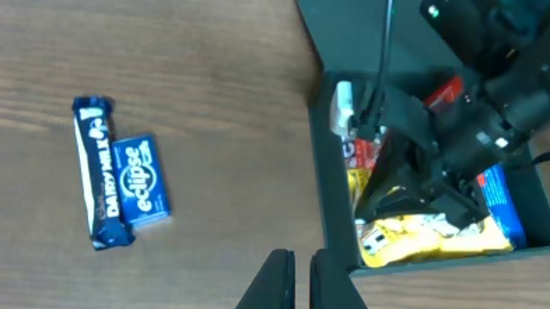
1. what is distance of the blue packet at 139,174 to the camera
In this image, the depth of the blue packet at 139,174 is roughly 16.2 in.
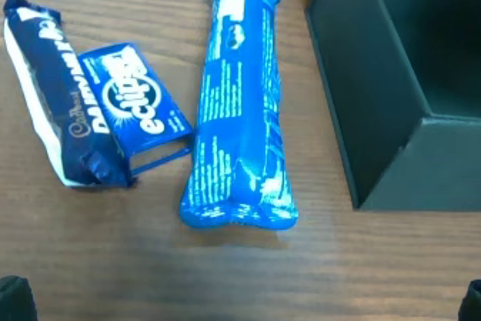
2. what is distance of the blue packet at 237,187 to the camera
In this image, the depth of the blue packet at 237,187 is roughly 8.7 in.
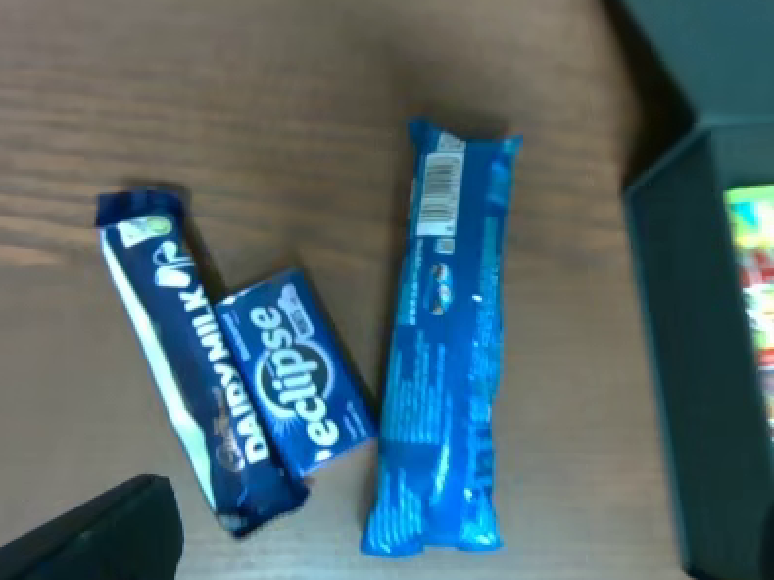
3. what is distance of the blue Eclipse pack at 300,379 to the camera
In this image, the depth of the blue Eclipse pack at 300,379 is roughly 10.1 in.
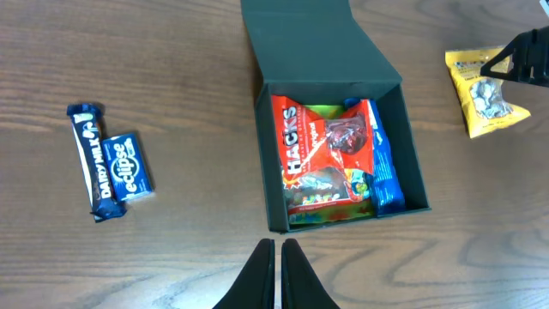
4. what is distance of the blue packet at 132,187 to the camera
In this image, the depth of the blue packet at 132,187 is roughly 13.0 in.
